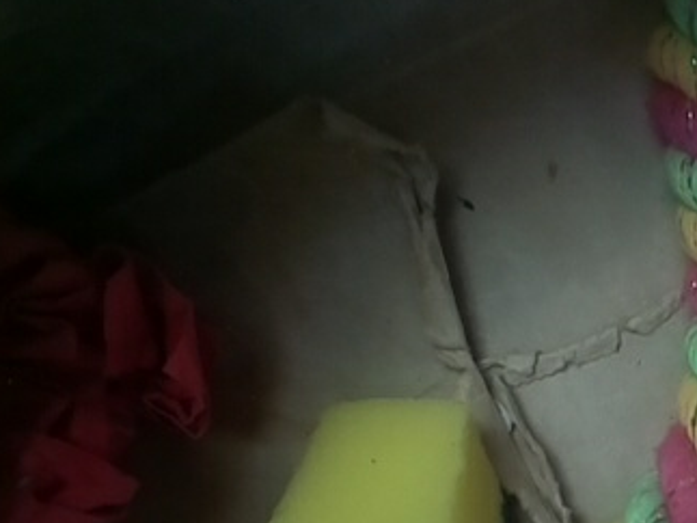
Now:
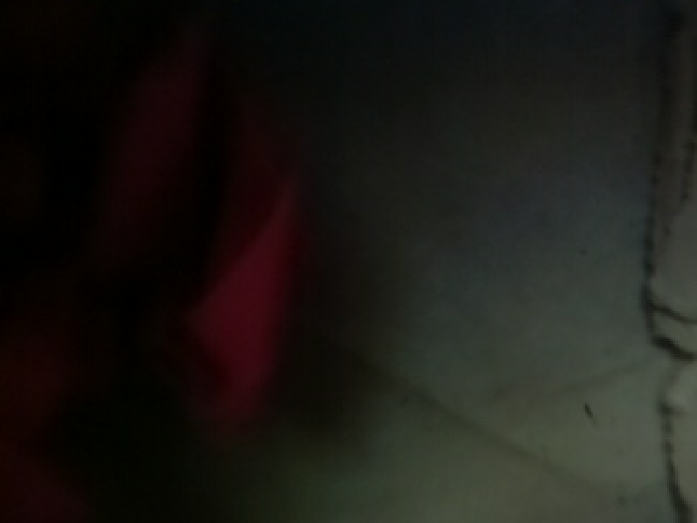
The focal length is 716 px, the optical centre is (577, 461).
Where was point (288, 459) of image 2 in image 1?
[239, 481]
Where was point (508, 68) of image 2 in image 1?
[318, 225]
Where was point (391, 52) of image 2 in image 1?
[252, 235]
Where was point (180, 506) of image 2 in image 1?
[183, 521]
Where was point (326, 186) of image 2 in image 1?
[231, 319]
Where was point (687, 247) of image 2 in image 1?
[457, 302]
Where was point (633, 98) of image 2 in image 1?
[398, 222]
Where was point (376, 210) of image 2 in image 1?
[261, 326]
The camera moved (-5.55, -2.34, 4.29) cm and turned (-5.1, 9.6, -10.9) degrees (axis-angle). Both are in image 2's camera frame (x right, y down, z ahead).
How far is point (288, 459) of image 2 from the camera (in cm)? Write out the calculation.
In image 1: (239, 481)
Lens distortion: small
With the camera's turn undone = (239, 481) rotated by (5.1, -9.6, 10.9) degrees = (85, 333)
Shift in x = 85 - 288 = -203 px
Pixels from centre = 85 - 577 = -492 px
Depth = (focal length * move right - pixels from centre * move ahead) / shift = (716 * (-5.55) - (-492) * 4.29) / (-203) = (-3973.8 - (-2110.68)) / (-203) = -1863.12 / (-203) = 9.2 cm
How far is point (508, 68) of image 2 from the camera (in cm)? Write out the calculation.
In image 1: (318, 225)
Lens distortion: too large to triangulate
Depth by eye ~ 8.4 cm
